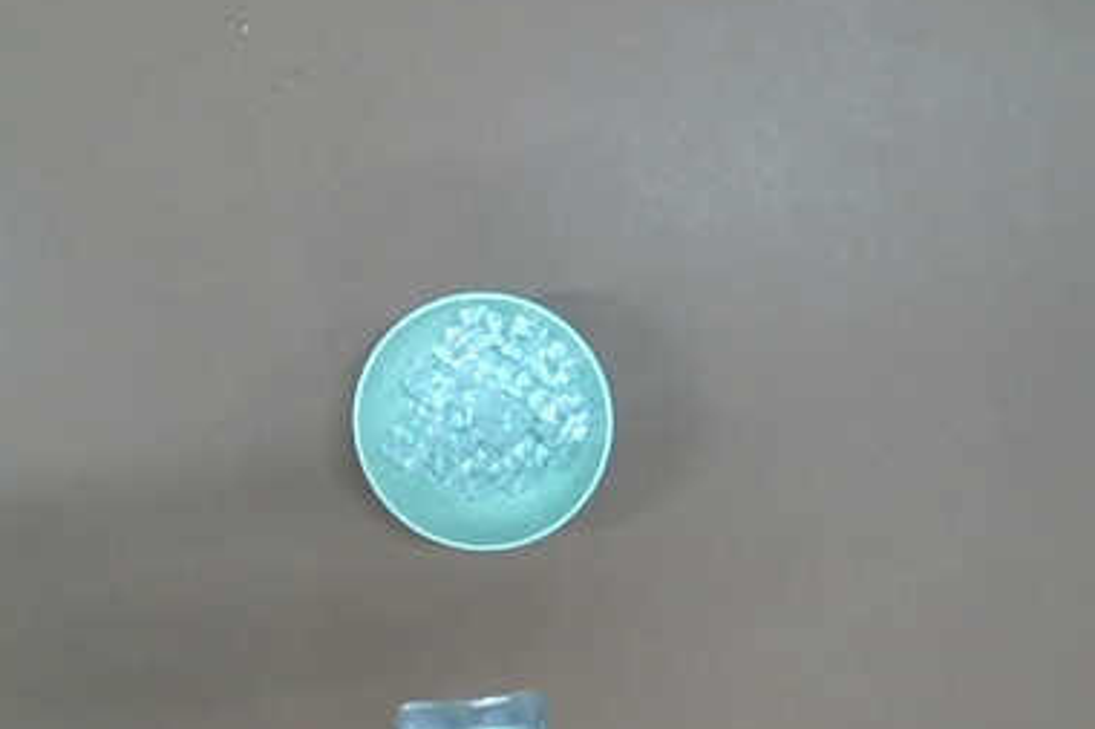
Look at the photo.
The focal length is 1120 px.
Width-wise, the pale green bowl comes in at 13.8 cm.
